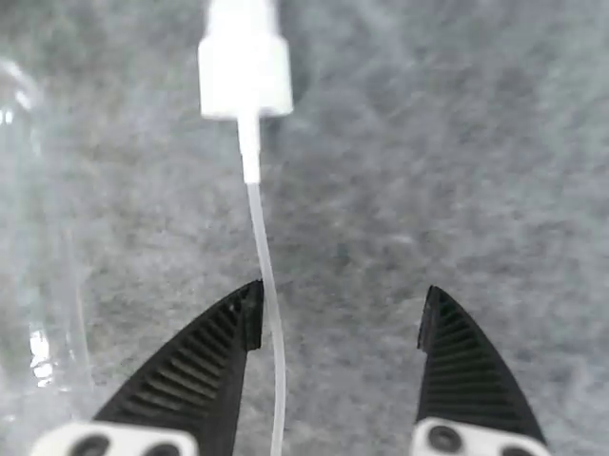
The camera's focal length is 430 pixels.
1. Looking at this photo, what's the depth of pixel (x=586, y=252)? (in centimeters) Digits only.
13.2
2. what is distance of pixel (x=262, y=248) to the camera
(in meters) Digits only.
0.127
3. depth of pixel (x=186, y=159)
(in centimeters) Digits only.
12.3
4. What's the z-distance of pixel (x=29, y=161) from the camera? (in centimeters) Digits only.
12.5
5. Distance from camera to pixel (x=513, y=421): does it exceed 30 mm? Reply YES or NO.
YES
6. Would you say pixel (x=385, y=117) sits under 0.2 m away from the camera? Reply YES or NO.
YES
